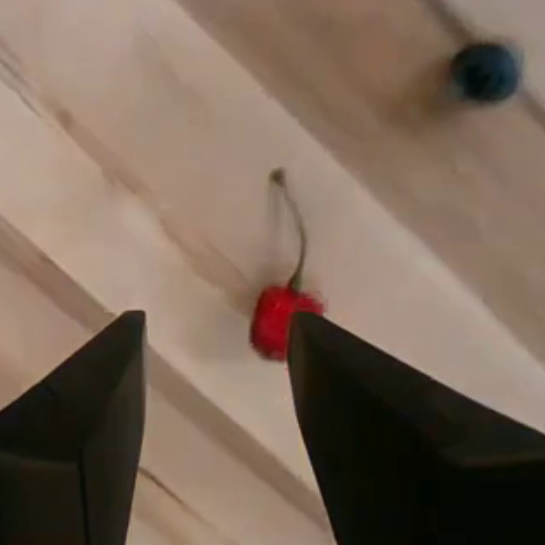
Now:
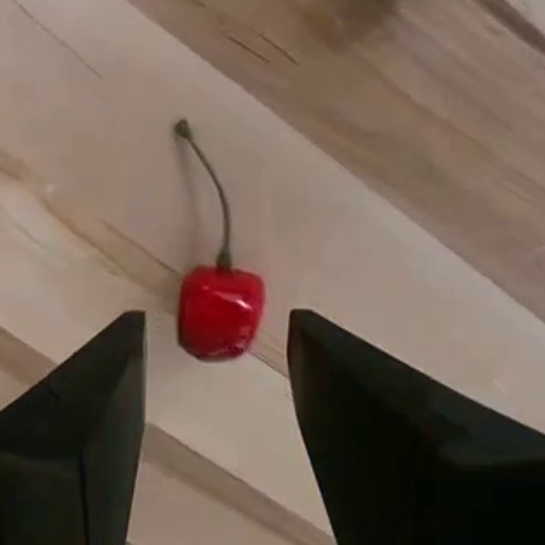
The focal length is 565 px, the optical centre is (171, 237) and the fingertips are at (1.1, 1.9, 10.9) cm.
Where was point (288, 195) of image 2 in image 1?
[356, 241]
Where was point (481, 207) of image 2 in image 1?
[513, 274]
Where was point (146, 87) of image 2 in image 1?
[254, 141]
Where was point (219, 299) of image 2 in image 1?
[287, 312]
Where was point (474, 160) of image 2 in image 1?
[514, 238]
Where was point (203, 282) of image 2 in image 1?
[277, 296]
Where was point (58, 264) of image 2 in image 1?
[159, 264]
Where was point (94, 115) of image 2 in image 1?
[209, 155]
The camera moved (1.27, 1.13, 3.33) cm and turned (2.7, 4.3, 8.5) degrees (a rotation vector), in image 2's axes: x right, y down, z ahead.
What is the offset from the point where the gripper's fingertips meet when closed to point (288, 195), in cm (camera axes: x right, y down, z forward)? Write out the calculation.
Match in image 1: (356, 241)
Lens distortion: small
Without the rotation = (356, 241) rotated by (-2.7, -4.3, -8.5) degrees = (311, 243)
Shift in y = 243 - 195 = 48 px
Pixels from centre = 243 - 237 = 6 px
Depth = (focal length * move down - pixels from centre * move ahead) / shift = (565 * 1.13 - 6 * 3.33) / 48 = (638.45 - 19.98) / 48 = 618.47 / 48 = 12.9 cm
Right of the camera = (x - centre x) * depth / focal length = (288 - 171) * 12.9 / 565 = 2.7 cm
Down from the camera = (y - centre y) * depth / focal length = (195 - 237) * 12.9 / 565 = -1.0 cm
Offset = (right, down, depth) - fingertips = (2.7, -1.0, 12.9) - (1.1, 1.9, 10.9) = (1.6, -2.9, 2.0) cm
If I closed now, would that point be between the fingertips? no
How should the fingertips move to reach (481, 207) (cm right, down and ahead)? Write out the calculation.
Match in image 1: (513, 274)
Lens distortion: small
Without the rotation = (513, 274) rotated by (-2.7, -4.3, -8.5) degrees = (462, 253)
Shift in y = 253 - 207 = 46 px
Pixels from centre = 253 - 237 = 16 px
Depth = (focal length * move down - pixels from centre * move ahead) / shift = (565 * 1.13 - 16 * 3.33) / 46 = (638.45 - 53.28) / 46 = 585.17 / 46 = 12.7 cm
Right of the camera = (x - centre x) * depth / focal length = (481 - 171) * 12.7 / 565 = 7.0 cm
Down from the camera = (y - centre y) * depth / focal length = (207 - 237) * 12.7 / 565 = -0.7 cm
Offset = (right, down, depth) - fingertips = (7.0, -0.7, 12.7) - (1.1, 1.9, 10.9) = (5.9, -2.6, 1.8) cm
If I closed now, would that point be between the fingertips? no
